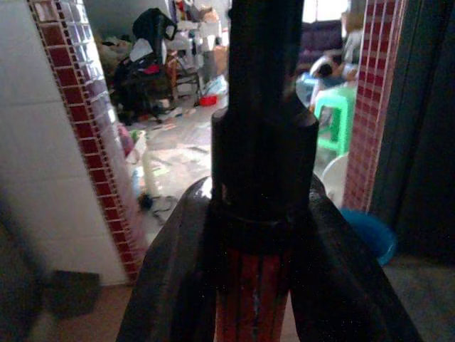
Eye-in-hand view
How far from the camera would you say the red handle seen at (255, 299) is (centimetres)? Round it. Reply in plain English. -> Relative to the camera, the red handle seen at (255, 299) sits at a depth of 8 centimetres.
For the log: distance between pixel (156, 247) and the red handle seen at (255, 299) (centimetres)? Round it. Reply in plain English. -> In the real scene, pixel (156, 247) and the red handle seen at (255, 299) are separated by 3 centimetres, point to point.
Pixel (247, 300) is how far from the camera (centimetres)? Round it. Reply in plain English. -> The camera sees pixel (247, 300) at a depth of 8 centimetres.
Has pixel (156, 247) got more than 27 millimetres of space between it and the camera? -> Yes
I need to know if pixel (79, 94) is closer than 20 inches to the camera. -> No
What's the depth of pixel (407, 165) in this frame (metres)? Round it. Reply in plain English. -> The estimated depth of pixel (407, 165) from the camera is 0.96 metres.
